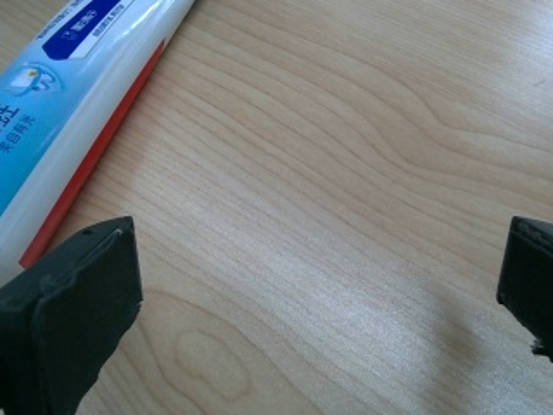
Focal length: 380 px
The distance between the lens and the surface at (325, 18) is 18.5cm.
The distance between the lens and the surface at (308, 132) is 14.8cm.
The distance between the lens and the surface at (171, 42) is 17.9cm.
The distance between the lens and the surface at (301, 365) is 10.6cm.
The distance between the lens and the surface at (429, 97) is 15.5cm.
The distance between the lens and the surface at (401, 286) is 11.6cm.
